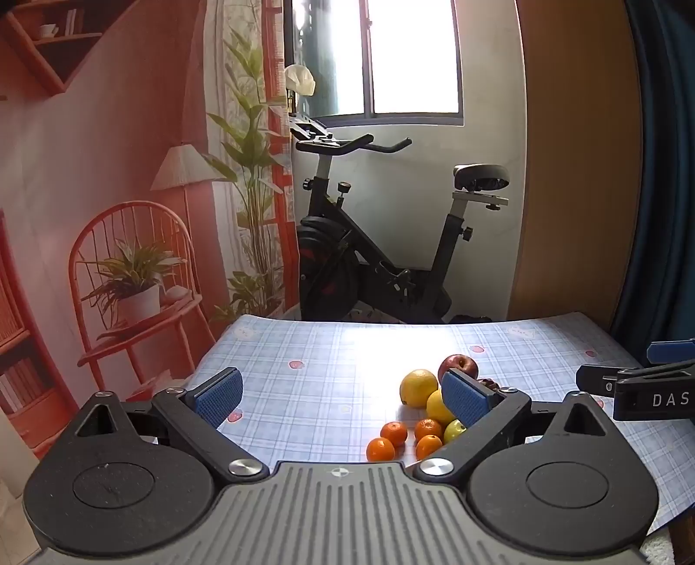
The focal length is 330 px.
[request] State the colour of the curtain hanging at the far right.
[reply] The curtain is dark blue.
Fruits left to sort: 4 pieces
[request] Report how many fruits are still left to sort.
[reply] 4 pieces
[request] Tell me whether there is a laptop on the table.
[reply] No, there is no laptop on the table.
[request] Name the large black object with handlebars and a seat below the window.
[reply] An exercise bike.
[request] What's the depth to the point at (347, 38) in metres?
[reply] 1.344 m.
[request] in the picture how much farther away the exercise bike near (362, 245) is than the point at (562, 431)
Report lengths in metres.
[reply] 1.254 m.
